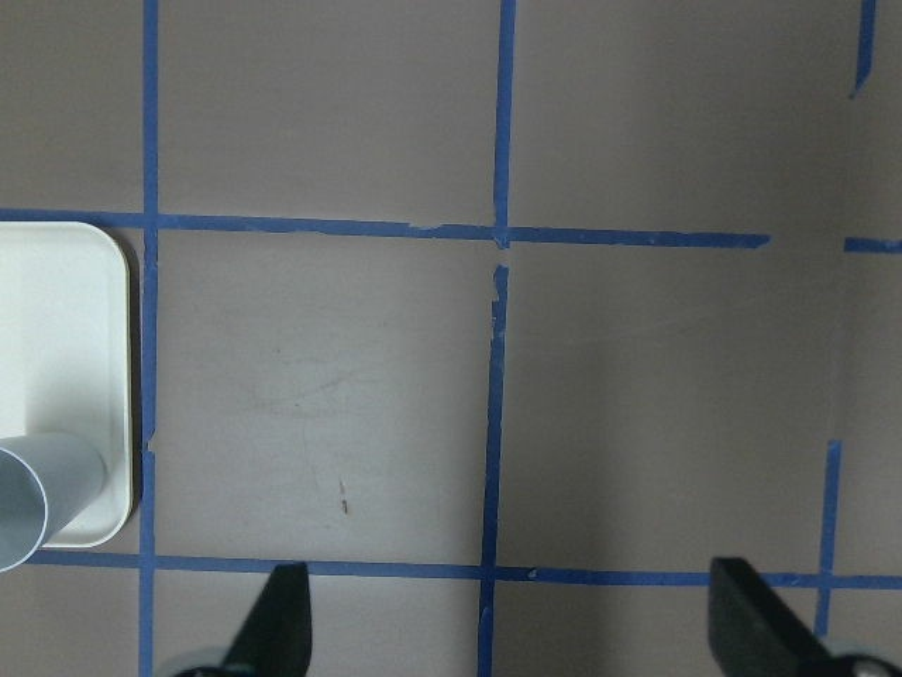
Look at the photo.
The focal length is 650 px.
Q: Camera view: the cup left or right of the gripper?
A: My answer: left.
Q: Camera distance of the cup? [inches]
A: It's 15.4 inches away.
